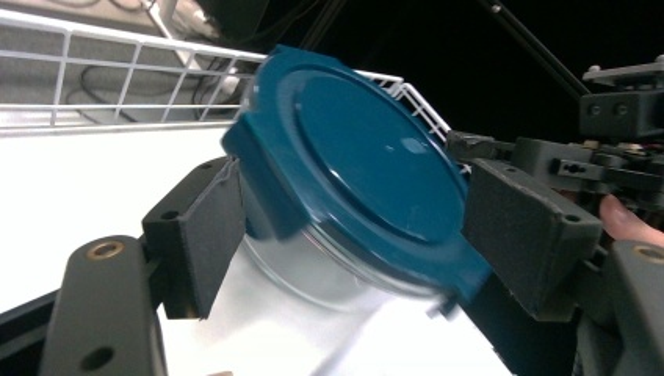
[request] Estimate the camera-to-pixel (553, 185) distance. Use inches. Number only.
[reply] 7.2
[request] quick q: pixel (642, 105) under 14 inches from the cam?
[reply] yes
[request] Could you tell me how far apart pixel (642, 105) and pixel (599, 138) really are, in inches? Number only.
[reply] 1.6
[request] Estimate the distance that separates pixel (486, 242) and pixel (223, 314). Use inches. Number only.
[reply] 11.9
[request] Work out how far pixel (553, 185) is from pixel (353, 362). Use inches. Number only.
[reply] 12.8
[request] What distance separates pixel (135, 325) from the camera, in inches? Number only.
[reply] 2.1
